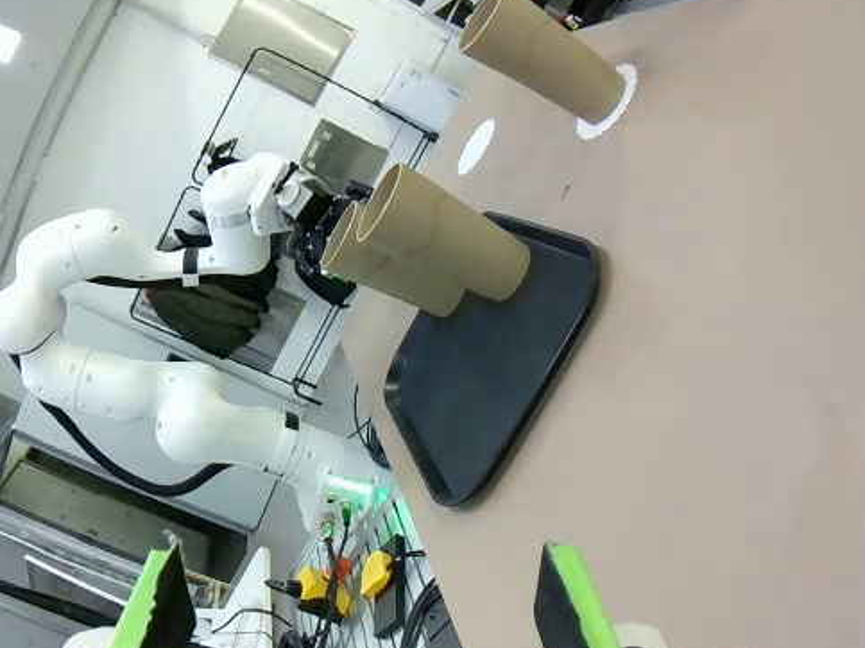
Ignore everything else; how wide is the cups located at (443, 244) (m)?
0.074 m.
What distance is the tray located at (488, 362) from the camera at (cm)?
61.6 cm.
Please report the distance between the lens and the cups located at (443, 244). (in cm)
58.5 cm.
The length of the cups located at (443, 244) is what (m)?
0.171 m.
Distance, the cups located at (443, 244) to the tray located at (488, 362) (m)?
0.122 m.
